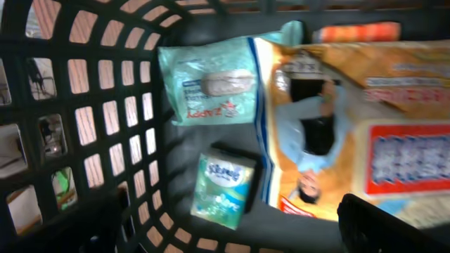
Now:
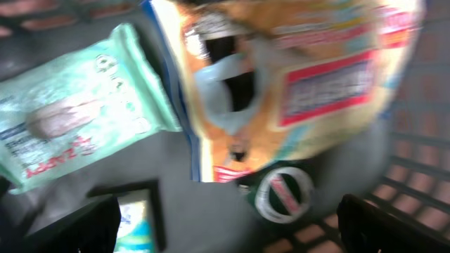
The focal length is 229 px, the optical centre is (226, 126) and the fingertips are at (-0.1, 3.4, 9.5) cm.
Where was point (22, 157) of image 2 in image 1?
[189, 103]
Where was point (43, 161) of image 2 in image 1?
[200, 110]
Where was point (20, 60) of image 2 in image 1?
[210, 32]
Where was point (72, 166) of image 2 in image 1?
[215, 120]
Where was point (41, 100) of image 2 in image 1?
[216, 66]
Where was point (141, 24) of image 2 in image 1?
[309, 24]
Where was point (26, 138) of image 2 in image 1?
[197, 90]
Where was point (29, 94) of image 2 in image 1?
[211, 60]
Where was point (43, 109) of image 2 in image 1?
[214, 74]
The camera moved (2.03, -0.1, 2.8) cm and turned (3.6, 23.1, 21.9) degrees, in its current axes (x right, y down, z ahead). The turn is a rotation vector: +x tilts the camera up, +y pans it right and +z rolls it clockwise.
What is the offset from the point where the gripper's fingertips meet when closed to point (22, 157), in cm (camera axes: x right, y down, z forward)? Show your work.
Match in image 1: (189, 103)
Lens distortion: small
Corrected for the turn = (189, 103) rotated by (-3.6, -23.1, -21.9) degrees = (80, 152)
Parallax in x = 80 - 22 = 58 px
Pixels from centre = 80 - 226 = -146 px
Depth = (focal length * move right - pixels from centre * move ahead) / parallax = (229 * 2.03 - (-146) * 2.8) / 58 = (464.87 - (-408.8)) / 58 = 873.67 / 58 = 15.1 cm
Right of the camera ≈ -13.6 cm
Down from the camera ≈ 2.1 cm
From the fingertips = (right, down, depth) - fingertips = (-13.6, 2.1, 15.1) - (-0.1, 3.4, 9.5) = (-13.5, -1.3, 5.6) cm
Would the fingertips close on that exact spot? no
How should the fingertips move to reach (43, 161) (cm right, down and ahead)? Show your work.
Match in image 1: (200, 110)
Lens distortion: small
Corrected for the turn = (200, 110) rotated by (-3.6, -23.1, -21.9) degrees = (97, 155)
Parallax in x = 97 - 43 = 54 px
Pixels from centre = 97 - 226 = -129 px
Depth = (focal length * move right - pixels from centre * move ahead) / parallax = (229 * 2.03 - (-129) * 2.8) / 54 = (464.87 - (-361.2)) / 54 = 826.07 / 54 = 15.3 cm
Right of the camera ≈ -12.4 cm
Down from the camera ≈ 2.3 cm
From the fingertips = (right, down, depth) - fingertips = (-12.4, 2.3, 15.3) - (-0.1, 3.4, 9.5) = (-12.3, -1.1, 5.8) cm
Would the fingertips close on that exact spot? no
